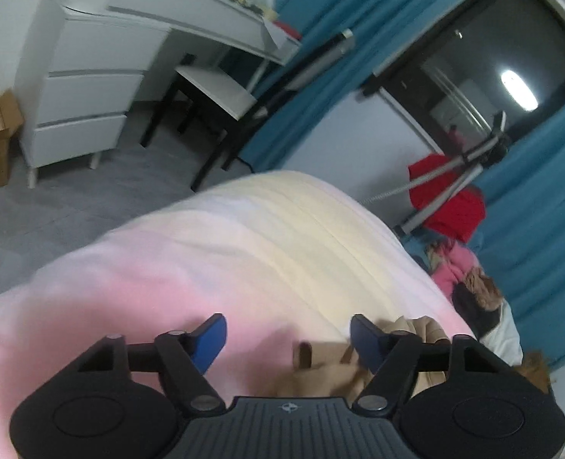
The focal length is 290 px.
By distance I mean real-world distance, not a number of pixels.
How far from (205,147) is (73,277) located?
4.816 feet

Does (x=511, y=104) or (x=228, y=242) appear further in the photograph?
(x=511, y=104)

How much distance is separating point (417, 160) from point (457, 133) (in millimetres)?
342

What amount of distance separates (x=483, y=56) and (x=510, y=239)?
1.062m

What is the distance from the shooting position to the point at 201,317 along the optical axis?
6.88 inches

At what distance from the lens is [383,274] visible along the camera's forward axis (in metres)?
0.346

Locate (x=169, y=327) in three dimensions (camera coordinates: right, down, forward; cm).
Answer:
(-6.9, 5.8, 15.7)

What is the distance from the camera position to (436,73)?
50.71 inches

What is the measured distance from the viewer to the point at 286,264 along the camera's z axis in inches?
10.19

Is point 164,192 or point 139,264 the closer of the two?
point 139,264

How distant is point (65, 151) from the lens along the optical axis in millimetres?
714

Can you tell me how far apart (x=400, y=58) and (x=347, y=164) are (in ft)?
2.295

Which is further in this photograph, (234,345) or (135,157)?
(135,157)

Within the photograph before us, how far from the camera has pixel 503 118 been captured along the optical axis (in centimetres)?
72.5

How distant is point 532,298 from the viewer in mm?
1179

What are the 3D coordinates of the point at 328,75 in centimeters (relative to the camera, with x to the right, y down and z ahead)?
(22.4, -77.3, 126.7)

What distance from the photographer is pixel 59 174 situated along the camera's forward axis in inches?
31.73

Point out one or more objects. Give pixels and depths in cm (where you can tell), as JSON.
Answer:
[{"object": "drawers", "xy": [84, 95], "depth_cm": 60.0}, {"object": "shirt", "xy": [325, 371]}]
